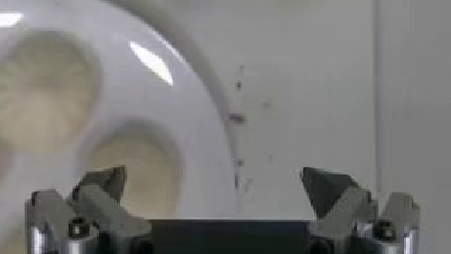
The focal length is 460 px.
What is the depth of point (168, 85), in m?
0.37
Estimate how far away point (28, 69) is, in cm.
34.5
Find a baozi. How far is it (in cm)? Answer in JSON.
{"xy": [41, 89], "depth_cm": 34.6}
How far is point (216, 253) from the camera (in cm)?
14.9
